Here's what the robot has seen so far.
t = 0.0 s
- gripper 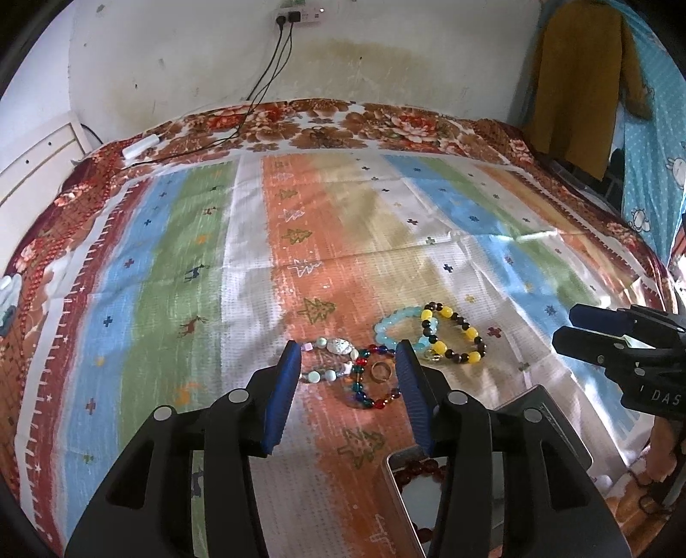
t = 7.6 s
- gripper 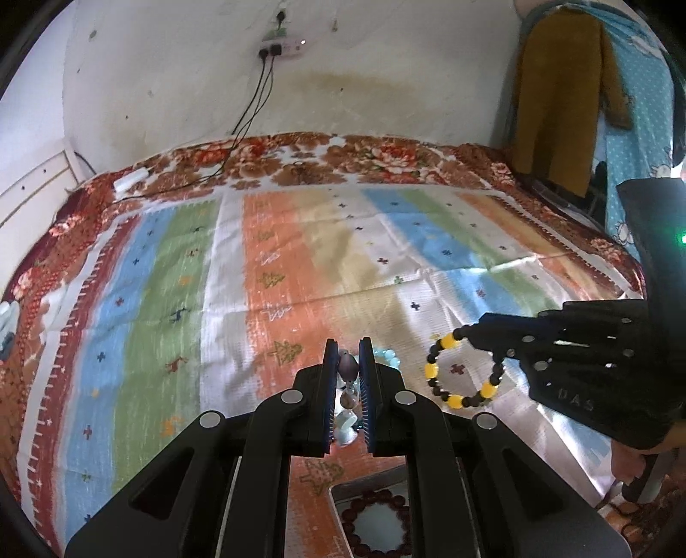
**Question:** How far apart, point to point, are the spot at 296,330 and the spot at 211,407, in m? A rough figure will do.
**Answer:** 0.14m

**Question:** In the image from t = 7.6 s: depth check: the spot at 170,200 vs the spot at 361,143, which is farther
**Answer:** the spot at 361,143

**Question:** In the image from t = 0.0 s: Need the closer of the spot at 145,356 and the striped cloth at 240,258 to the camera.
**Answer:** the spot at 145,356

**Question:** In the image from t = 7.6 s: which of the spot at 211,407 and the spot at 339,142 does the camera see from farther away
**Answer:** the spot at 339,142

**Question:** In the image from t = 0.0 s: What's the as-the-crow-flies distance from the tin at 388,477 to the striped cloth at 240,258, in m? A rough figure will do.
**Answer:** 0.30m

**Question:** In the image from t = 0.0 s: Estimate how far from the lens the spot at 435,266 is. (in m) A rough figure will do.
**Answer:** 0.35m

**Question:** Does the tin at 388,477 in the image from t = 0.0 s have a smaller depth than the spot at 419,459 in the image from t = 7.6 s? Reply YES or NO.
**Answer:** NO

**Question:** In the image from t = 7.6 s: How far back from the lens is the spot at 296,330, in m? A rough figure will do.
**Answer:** 0.33m

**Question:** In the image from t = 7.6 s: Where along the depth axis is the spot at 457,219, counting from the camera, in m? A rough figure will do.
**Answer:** 0.65m

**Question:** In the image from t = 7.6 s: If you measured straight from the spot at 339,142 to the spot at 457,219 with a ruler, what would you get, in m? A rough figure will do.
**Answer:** 0.55m

